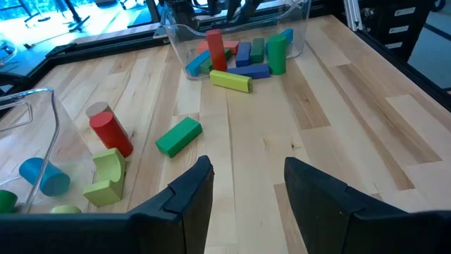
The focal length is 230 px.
Would pulling the green block @ (x=177, y=137) toward the dark green cylinder @ (x=277, y=41) mean dragging it to the right in the image? Yes.
Would it be a mistake to describe the green block @ (x=177, y=137) as being to the right of the dark green cylinder @ (x=277, y=41) in this photo? Yes.
Mirror this picture across its vertical midline: is the blue cylinder @ (x=53, y=185) now right or left of centre? Right.
If an object at the centre and the red cylinder @ (x=103, y=123) were listed from right to left, would the red cylinder @ (x=103, y=123) be listed before or after the centre object? After.
